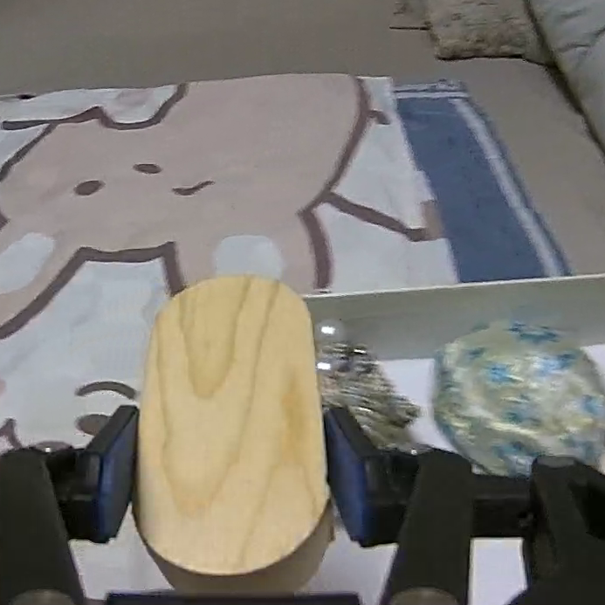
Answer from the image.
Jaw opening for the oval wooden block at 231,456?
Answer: 3.7 cm
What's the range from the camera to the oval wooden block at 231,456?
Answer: 12.1 cm
